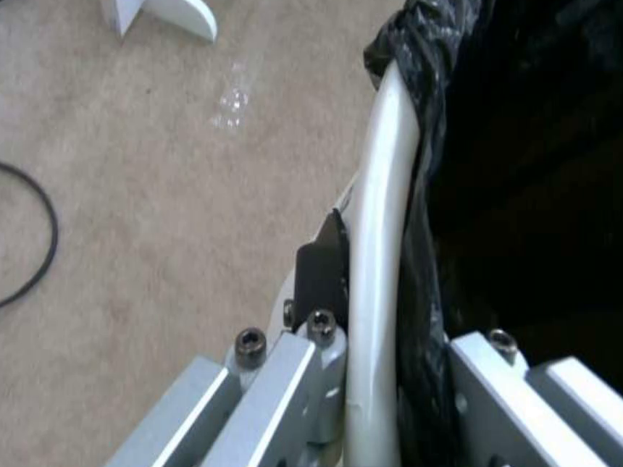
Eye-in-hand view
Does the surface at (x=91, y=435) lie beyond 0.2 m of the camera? Yes.
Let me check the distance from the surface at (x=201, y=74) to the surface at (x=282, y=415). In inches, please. Around 27.4 in.
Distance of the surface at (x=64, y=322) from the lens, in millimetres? Around 450 mm.
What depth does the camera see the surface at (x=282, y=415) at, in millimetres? Around 70 mm.
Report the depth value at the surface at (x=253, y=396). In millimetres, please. Around 73 mm.
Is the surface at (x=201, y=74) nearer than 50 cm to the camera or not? No.
